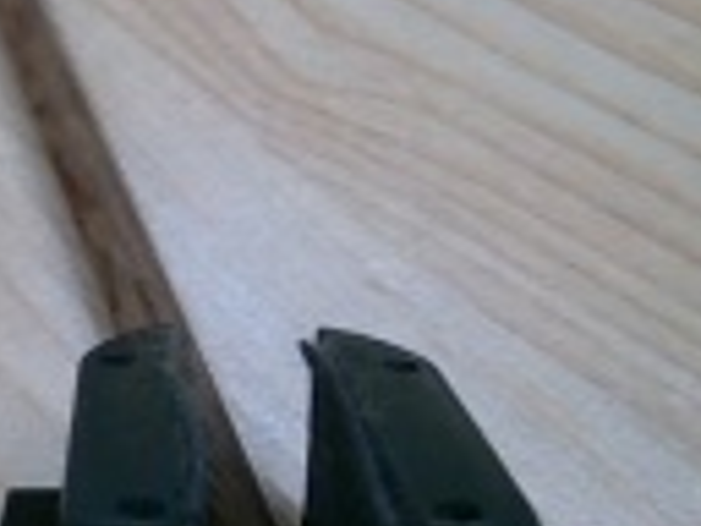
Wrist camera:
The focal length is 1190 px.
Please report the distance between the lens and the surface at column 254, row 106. 13.9 centimetres.
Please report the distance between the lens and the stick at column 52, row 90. 13.6 centimetres.
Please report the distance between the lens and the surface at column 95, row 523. 7.0 centimetres.
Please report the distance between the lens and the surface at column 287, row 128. 13.8 centimetres.
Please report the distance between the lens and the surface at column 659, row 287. 13.3 centimetres.
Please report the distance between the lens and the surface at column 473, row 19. 15.2 centimetres.
